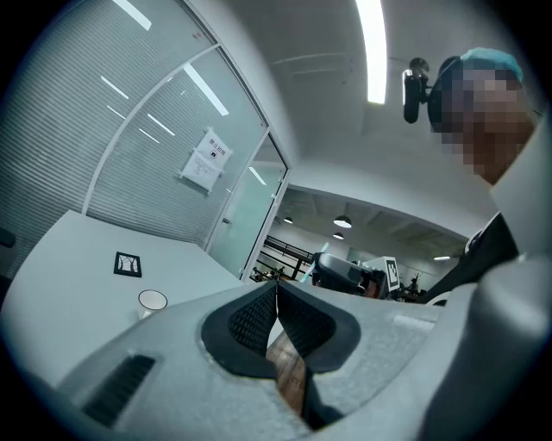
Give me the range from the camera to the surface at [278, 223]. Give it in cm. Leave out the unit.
654.5

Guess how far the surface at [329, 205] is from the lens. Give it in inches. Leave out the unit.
211.0

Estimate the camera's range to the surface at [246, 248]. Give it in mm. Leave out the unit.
2049

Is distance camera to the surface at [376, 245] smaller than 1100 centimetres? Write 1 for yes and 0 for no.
1

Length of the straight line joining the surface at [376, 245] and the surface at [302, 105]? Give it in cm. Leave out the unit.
648.3

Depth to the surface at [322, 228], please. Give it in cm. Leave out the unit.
604.6

